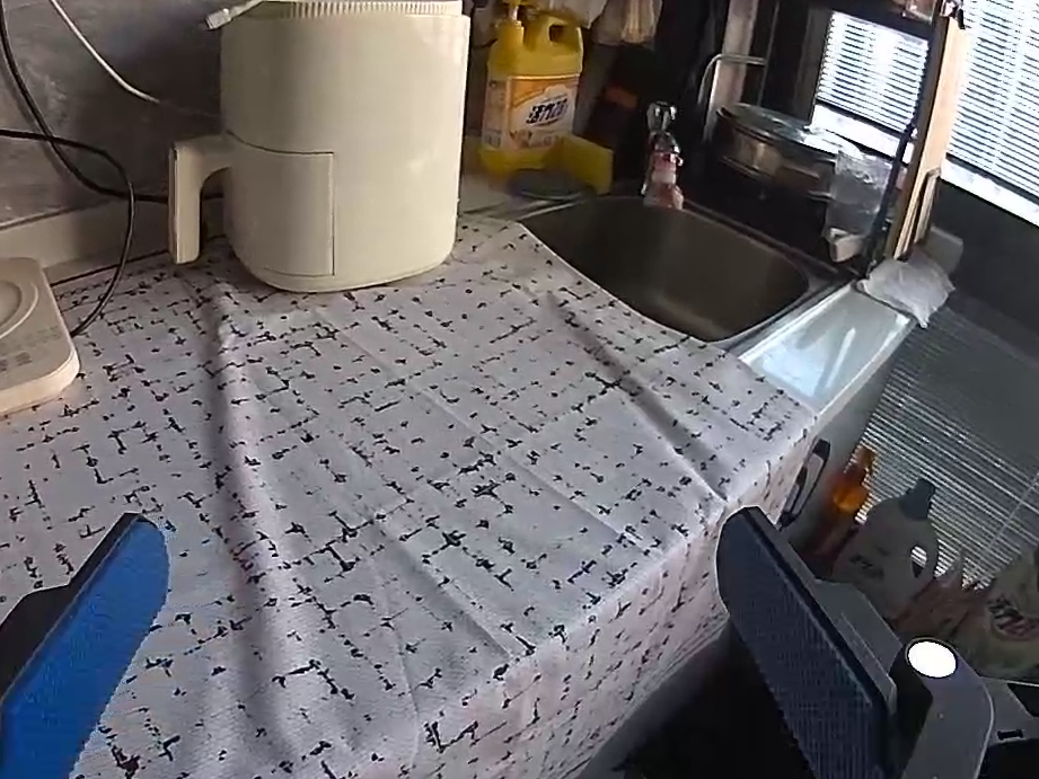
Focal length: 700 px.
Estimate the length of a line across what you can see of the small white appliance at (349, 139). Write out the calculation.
Real size ~ 20.9 cm
Opposite edges: (224, 130), (460, 147)
Apparent size = sqrt((460 - 224)**2 + (147 - 130)**2) = 237 px
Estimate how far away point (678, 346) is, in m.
0.579
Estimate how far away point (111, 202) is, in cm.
65.7
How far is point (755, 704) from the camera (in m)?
1.150
